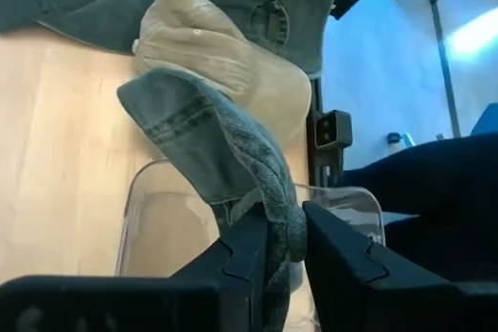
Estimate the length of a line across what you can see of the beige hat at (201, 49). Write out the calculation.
Real size ≈ 22.0 cm
Opposite edges: (142, 19), (308, 103)
Size in pixels = √((308 − 142)² + (103 − 19)²) = 186 px
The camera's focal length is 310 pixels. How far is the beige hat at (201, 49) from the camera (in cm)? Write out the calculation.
Depth = focal length × real size ÷ size in pixels = 310 × 22.0 ÷ 186 = 36.7 cm
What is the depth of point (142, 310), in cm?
3.5
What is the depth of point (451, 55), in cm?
216.4
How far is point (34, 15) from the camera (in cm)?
32.1
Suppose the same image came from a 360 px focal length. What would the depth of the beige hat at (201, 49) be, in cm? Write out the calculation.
Depth = focal length × real size ÷ size in pixels = 360 × 22.0 ÷ 186 = 42.6 cm
